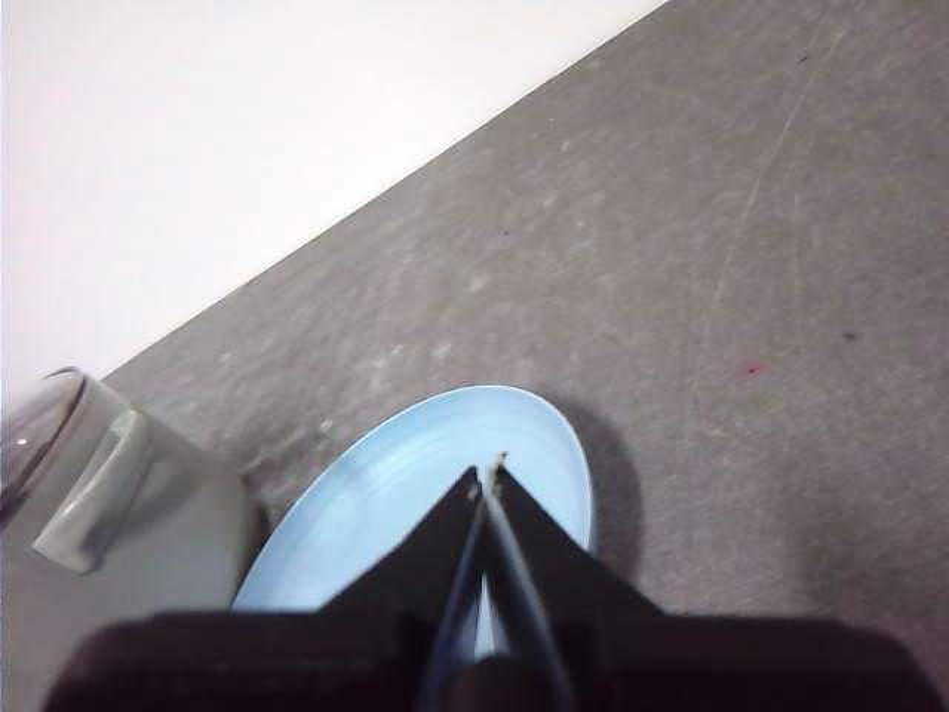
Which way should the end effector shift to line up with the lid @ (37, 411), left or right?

Left

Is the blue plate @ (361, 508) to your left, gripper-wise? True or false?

True

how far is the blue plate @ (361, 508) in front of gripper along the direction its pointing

~19 cm

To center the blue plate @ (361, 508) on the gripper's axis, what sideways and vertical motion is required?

Left 7 cm; down 13 cm

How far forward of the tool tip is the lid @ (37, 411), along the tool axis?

~25 cm

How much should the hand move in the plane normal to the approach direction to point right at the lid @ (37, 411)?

Left 27 cm; down 11 cm

